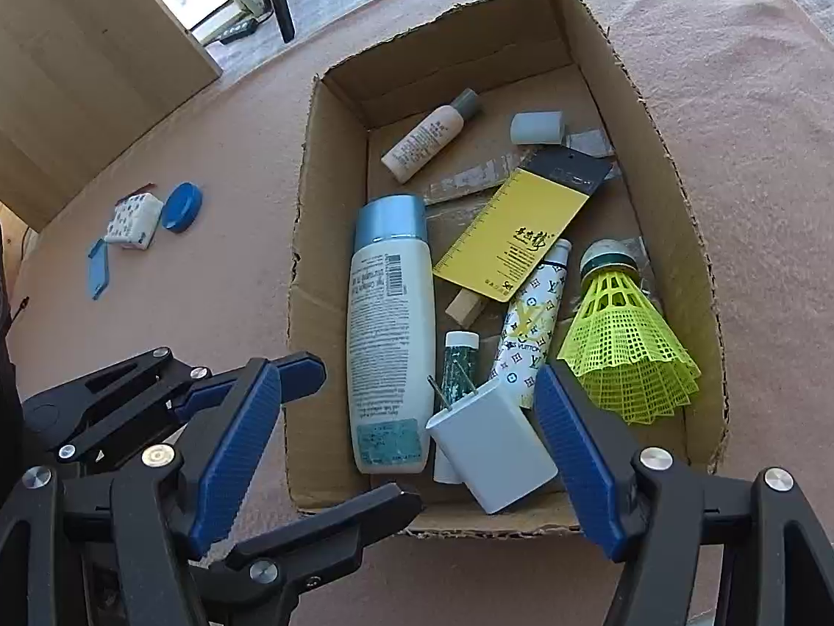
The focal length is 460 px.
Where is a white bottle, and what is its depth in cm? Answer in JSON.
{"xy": [393, 302], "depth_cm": 21.6}
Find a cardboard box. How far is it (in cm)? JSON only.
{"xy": [532, 50], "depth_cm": 25.9}
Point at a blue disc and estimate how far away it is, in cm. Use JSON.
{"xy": [180, 210], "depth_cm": 38.8}
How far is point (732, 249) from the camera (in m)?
0.181
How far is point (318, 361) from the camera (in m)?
0.171
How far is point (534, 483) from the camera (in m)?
0.156
